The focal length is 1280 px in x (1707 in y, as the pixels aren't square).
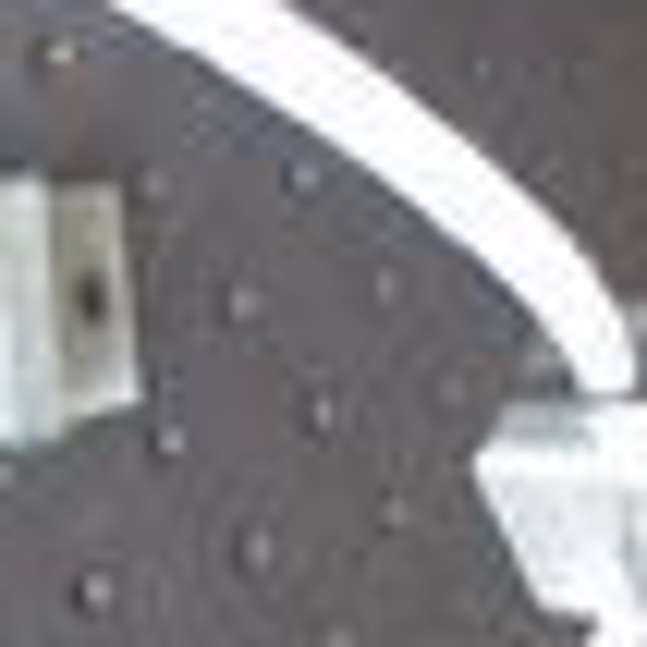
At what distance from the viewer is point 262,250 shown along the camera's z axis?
246 mm

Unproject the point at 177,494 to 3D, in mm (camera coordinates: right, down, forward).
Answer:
(-27, 23, 232)

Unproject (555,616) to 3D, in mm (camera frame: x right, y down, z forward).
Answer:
(55, 52, 297)

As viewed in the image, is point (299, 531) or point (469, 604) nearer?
point (299, 531)

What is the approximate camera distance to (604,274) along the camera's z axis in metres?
0.311

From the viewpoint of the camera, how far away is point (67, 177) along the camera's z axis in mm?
220

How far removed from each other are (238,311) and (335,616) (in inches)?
1.99

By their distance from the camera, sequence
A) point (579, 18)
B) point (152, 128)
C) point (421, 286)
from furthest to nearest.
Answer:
1. point (579, 18)
2. point (421, 286)
3. point (152, 128)

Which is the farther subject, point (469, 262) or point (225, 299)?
point (469, 262)

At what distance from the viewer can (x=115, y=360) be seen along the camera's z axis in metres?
0.222

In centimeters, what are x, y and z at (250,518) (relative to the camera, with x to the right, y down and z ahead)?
(-1.4, 2.8, 24.2)

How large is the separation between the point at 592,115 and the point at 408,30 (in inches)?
2.43

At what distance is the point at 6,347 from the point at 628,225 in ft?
0.604

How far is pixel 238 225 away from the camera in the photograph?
24.2 centimetres

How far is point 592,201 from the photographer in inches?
12.16

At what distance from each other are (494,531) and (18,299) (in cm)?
13.6

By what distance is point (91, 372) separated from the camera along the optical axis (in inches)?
8.62

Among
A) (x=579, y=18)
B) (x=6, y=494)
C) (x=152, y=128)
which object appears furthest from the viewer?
(x=579, y=18)

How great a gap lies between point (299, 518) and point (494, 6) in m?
0.102

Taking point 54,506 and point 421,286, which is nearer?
point 54,506

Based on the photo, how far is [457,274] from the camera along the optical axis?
279mm

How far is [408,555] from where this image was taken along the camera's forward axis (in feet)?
0.877
